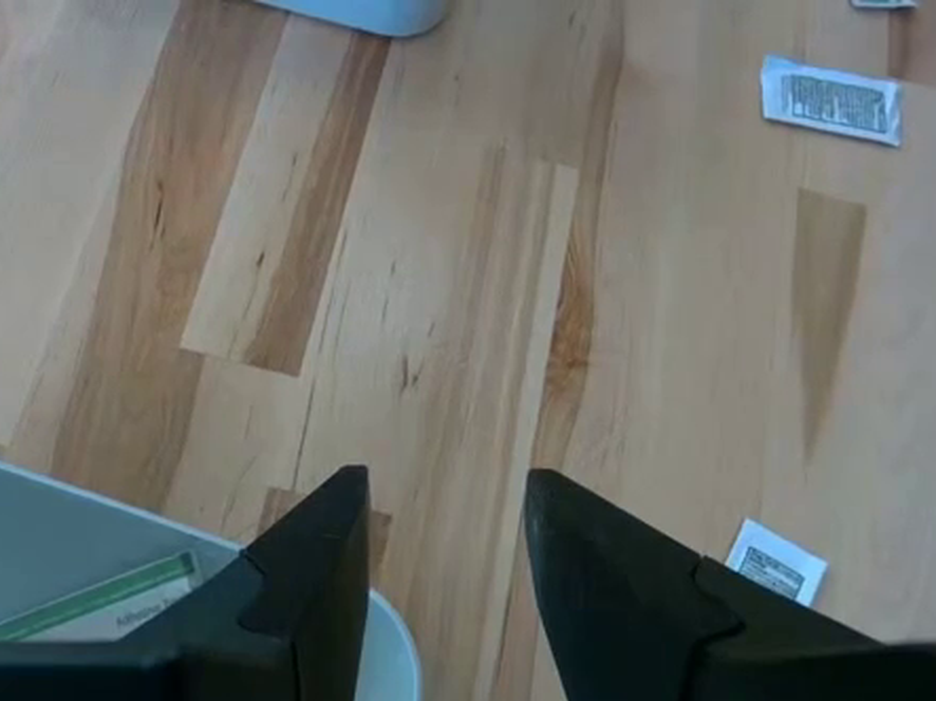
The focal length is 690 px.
**Question:** Told to pick the object farther right in the photo, which should the robot choose: the small white packet seen at (820, 98) or the green-white strip seen at (167, 569)?
**Answer:** The small white packet.

**Question:** Leave the leftmost of the two items and take the other. Which one gets taken, the small white packet seen at (820, 98) or the green-white strip seen at (167, 569)?
**Answer:** The small white packet.

**Question:** A scan reads the image's pixels row by row starting from the top. Which does it reach first, the small white packet seen at (820, 98) or the green-white strip seen at (167, 569)?
**Answer:** The small white packet.

